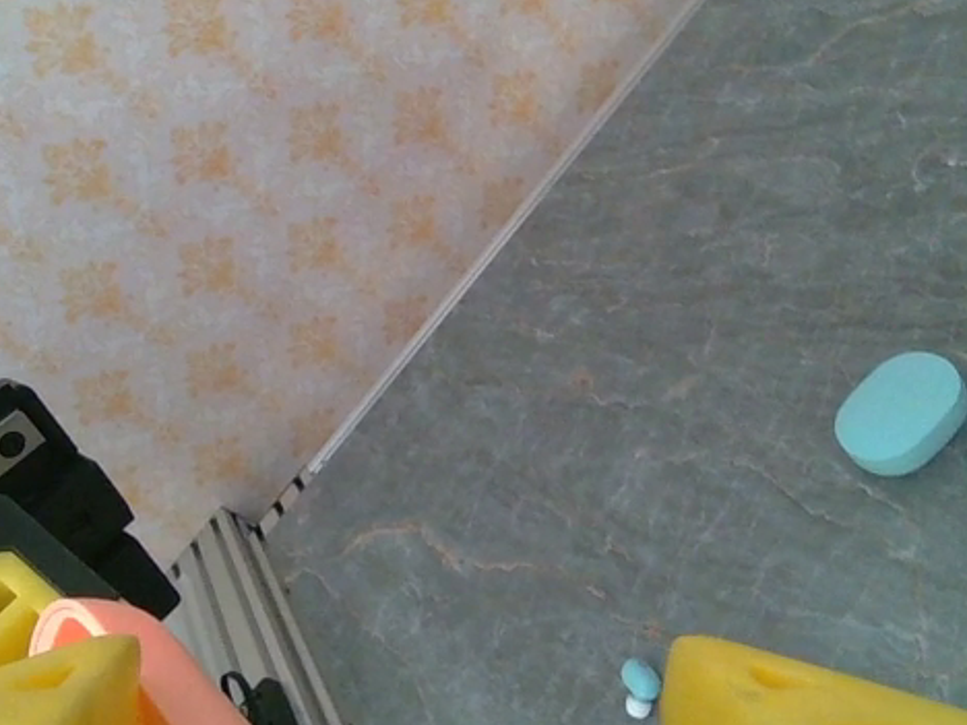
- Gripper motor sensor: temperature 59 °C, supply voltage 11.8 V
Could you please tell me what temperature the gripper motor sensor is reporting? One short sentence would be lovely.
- The gripper motor sensor reports a temperature of 59 °C.
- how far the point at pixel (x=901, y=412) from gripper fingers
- 35 centimeters.
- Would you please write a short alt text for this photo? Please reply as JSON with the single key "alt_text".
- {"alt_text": "A wrist-camera view of yellow gripper fingers, one holding a pink object, over a grey marbled surface with a light blue oval object, beside a patterned wall."}
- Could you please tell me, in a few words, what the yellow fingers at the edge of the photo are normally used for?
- Gripping and picking up objects
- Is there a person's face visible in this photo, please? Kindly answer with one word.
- No
